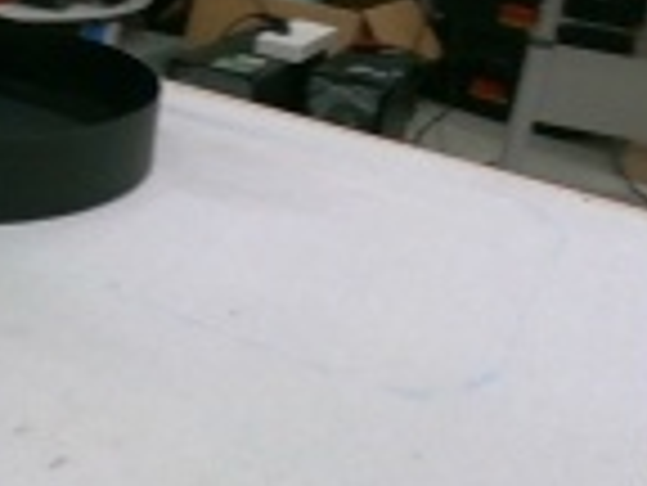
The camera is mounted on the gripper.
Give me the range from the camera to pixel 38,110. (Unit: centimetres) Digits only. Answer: 41.7
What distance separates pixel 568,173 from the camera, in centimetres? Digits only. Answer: 254.4
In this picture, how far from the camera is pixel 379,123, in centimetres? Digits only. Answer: 188.1
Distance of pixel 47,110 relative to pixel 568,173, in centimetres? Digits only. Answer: 224.9
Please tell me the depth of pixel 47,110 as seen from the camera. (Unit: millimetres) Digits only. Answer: 418
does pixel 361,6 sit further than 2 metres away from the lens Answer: Yes.
